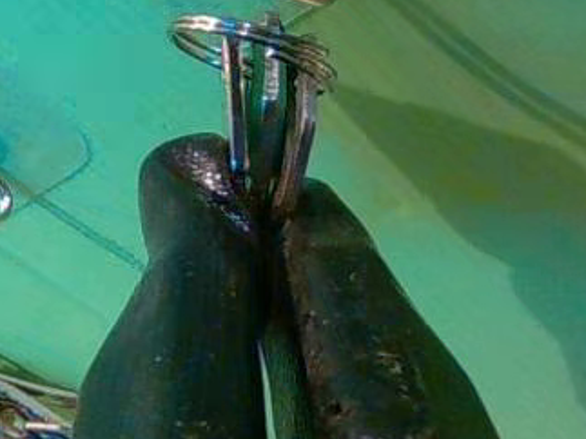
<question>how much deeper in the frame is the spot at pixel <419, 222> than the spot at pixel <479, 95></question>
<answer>25 mm</answer>
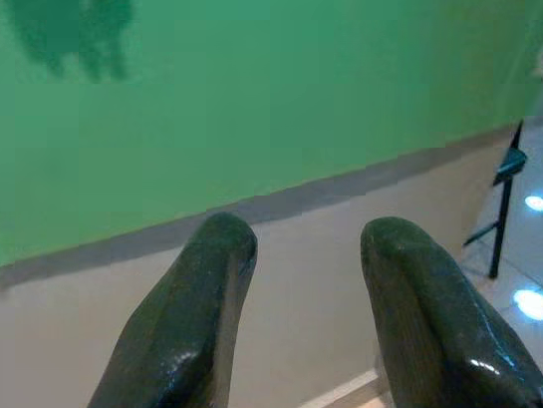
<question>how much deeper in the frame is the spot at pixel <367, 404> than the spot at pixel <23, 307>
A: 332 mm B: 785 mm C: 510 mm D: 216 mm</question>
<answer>C</answer>
